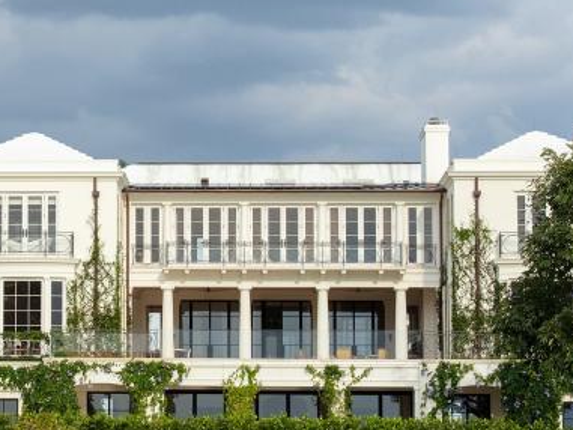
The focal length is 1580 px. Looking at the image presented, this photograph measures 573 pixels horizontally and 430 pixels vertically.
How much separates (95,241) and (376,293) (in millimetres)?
9170

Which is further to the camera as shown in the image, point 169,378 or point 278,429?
point 169,378

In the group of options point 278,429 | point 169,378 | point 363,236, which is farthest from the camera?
point 363,236

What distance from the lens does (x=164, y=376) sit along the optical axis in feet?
132

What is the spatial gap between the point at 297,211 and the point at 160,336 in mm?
5595

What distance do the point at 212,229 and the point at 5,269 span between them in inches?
267

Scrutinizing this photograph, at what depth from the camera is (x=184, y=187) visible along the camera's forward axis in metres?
47.1

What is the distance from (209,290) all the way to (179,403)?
19.3ft

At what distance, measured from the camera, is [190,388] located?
41.7 meters

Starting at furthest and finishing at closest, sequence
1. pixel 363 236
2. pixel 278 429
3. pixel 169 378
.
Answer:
1. pixel 363 236
2. pixel 169 378
3. pixel 278 429

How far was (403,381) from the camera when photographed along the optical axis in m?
41.1

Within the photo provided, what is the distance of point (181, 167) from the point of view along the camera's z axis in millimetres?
52452

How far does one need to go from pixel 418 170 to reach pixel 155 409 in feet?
52.1

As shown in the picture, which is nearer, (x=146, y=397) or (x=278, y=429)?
(x=278, y=429)

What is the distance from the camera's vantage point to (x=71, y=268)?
146 ft

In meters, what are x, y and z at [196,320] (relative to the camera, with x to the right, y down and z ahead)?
(-2.81, 3.29, 49.08)

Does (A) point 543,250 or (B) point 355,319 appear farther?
(B) point 355,319

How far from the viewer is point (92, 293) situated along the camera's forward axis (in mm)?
44684

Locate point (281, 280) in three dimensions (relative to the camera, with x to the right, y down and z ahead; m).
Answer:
(-0.15, 1.93, 46.83)

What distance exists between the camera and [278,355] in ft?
153

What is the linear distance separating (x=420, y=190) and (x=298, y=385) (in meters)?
8.99

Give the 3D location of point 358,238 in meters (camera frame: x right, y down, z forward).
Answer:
(2.14, 0.70, 47.92)

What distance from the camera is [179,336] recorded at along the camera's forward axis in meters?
47.5
